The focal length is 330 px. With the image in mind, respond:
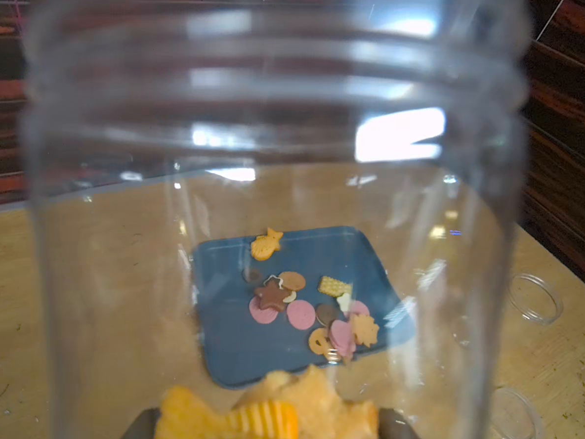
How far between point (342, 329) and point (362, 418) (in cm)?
34.9

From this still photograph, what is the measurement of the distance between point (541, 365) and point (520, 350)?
0.097 feet

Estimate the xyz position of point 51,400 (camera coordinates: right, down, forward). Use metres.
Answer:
(-0.271, 0.190, 0.339)

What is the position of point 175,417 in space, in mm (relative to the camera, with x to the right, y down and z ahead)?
(-27, 42, 71)

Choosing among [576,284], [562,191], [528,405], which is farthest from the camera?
[562,191]

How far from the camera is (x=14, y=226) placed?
1.570 feet

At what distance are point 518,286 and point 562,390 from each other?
0.171 metres

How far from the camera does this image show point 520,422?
44.2 centimetres

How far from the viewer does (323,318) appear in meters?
0.419

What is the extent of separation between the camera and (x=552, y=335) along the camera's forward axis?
555 millimetres

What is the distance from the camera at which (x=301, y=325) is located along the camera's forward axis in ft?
1.347

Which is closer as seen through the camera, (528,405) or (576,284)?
(528,405)

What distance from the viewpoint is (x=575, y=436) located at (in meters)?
0.446

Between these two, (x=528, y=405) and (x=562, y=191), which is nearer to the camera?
(x=528, y=405)

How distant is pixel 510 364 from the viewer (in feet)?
1.644

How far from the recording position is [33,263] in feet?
1.459

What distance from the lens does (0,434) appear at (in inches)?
12.14

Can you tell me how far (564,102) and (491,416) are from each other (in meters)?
0.571

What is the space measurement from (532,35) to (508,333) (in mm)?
547

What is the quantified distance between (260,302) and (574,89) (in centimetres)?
69.4

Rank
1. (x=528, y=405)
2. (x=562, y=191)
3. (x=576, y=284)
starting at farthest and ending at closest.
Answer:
(x=562, y=191), (x=576, y=284), (x=528, y=405)

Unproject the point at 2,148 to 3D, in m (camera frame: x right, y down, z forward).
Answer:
(-0.418, -0.096, 0.450)
